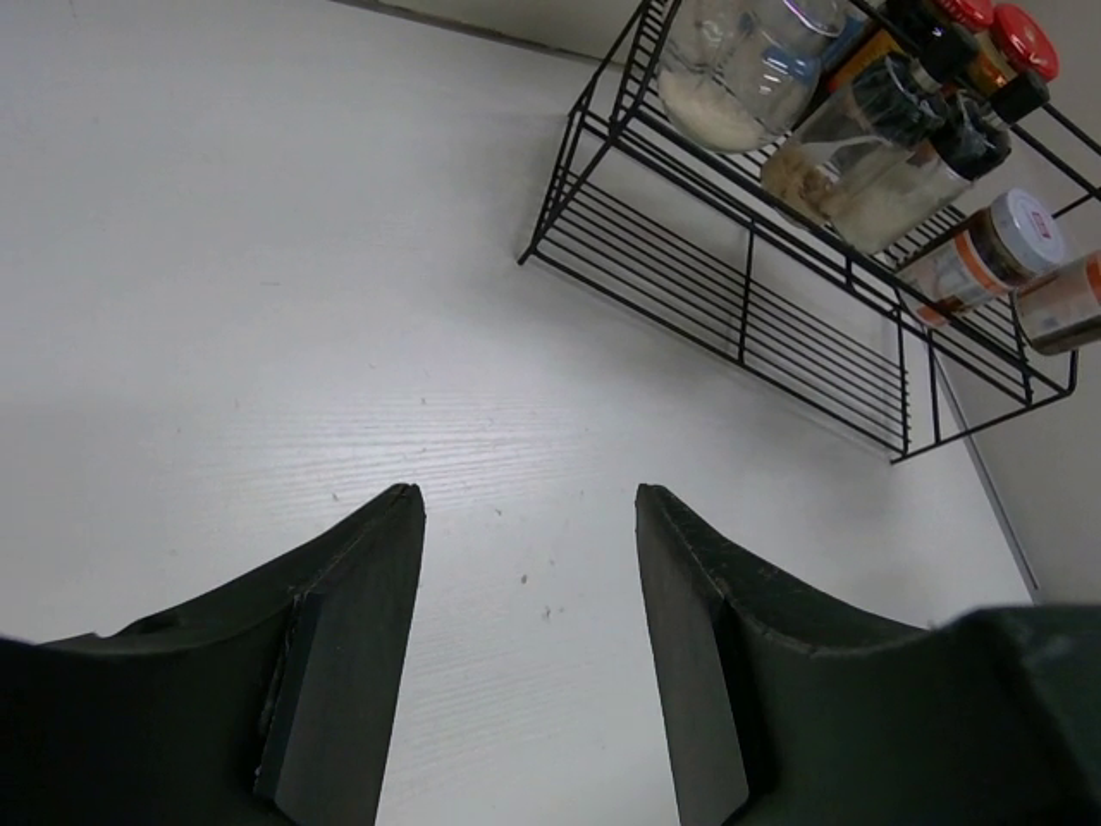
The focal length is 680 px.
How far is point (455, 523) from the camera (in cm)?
43.4
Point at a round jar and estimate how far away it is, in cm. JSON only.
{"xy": [1010, 241], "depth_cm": 44.1}
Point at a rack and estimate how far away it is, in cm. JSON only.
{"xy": [885, 388], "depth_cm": 71.2}
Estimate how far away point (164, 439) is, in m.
0.372
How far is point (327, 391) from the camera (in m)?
0.427
